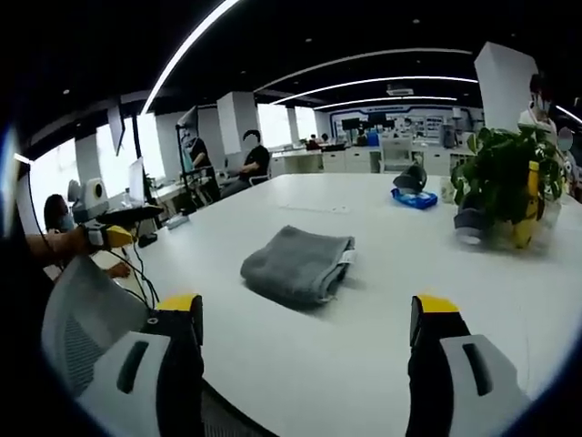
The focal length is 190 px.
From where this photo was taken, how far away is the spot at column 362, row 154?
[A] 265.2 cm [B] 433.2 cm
[A] 265.2 cm
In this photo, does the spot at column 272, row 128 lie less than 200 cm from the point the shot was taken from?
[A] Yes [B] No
[B] No
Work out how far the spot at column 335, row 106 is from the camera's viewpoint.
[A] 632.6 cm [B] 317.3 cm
[A] 632.6 cm
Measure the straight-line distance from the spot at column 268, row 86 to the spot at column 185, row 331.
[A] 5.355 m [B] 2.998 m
[A] 5.355 m
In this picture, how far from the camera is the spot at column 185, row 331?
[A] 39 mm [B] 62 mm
[B] 62 mm
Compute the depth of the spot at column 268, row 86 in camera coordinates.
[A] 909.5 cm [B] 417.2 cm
[B] 417.2 cm
